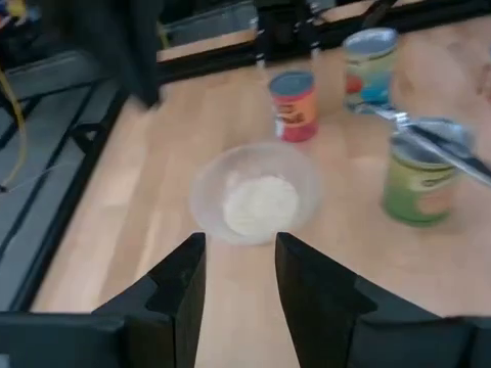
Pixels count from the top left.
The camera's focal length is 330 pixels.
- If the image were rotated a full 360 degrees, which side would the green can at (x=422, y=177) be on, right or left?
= right
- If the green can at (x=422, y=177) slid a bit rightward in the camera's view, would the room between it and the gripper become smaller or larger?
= larger
